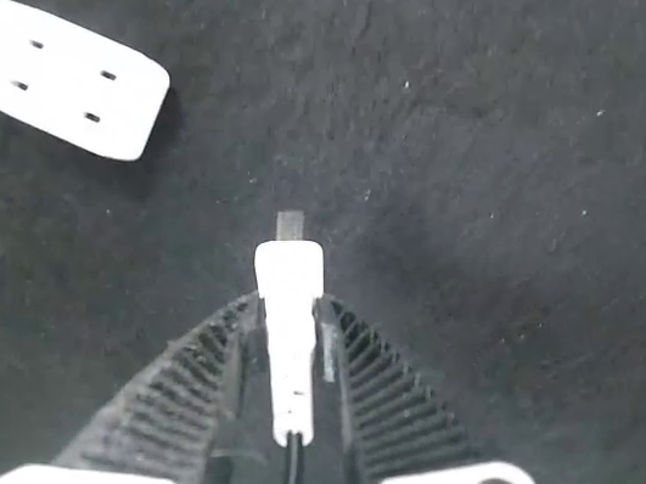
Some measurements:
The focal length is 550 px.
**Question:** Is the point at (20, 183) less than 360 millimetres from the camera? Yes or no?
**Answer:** Yes.

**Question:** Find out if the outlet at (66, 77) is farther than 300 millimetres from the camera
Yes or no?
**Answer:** No.

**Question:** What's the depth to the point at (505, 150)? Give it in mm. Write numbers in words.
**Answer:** One hundred sixty-six millimetres.

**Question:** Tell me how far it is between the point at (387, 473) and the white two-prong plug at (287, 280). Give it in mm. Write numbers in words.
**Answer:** Forty-nine millimetres.

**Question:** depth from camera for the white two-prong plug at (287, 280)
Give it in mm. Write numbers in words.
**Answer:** One hundred eighteen millimetres.

